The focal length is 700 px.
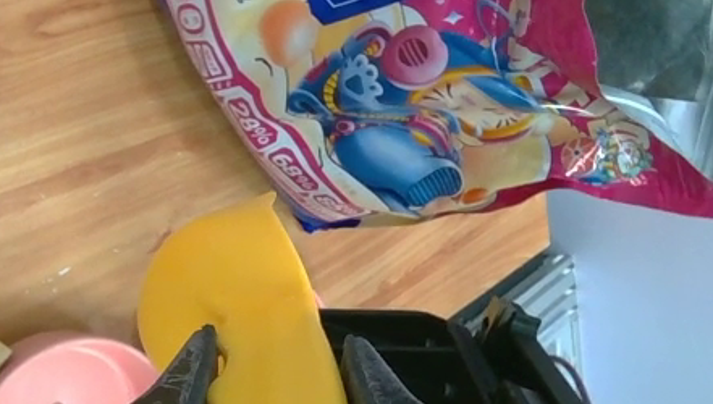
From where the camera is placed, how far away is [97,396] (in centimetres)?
42.6

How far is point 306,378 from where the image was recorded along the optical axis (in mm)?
118

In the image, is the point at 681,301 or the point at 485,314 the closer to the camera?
the point at 485,314

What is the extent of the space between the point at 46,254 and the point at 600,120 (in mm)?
333

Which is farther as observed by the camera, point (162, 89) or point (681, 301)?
point (681, 301)

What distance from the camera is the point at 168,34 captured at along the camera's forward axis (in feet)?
1.580

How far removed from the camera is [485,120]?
38.8 centimetres

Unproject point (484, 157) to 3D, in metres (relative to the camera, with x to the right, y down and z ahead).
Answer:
(0.072, -0.025, 0.413)

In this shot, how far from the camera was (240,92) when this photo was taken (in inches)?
17.01

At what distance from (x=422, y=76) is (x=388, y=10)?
0.038m

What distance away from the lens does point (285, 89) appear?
41.7cm

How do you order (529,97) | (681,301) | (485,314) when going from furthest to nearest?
(681,301)
(529,97)
(485,314)

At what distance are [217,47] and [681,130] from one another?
264 mm

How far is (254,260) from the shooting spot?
15.9 centimetres

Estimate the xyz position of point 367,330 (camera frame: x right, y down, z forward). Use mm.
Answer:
(3, 45, 245)

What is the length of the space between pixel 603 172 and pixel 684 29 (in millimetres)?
84

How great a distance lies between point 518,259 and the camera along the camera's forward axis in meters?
0.833
